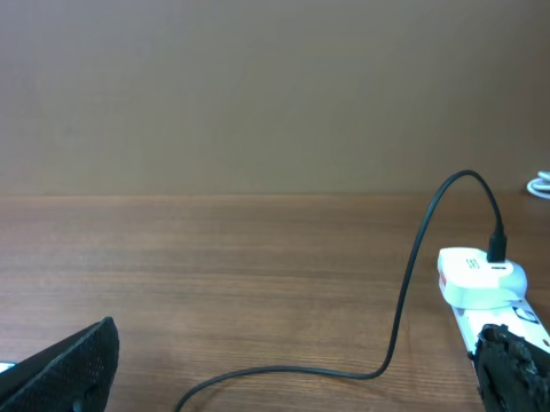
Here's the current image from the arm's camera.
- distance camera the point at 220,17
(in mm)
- Around 542 mm.
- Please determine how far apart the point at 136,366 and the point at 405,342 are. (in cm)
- Around 23.7 cm.
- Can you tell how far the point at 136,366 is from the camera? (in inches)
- Around 13.0 in.
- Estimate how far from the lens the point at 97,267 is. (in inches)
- Around 19.0 in.
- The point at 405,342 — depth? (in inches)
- Around 12.8 in.
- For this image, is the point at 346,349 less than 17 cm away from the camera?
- No.
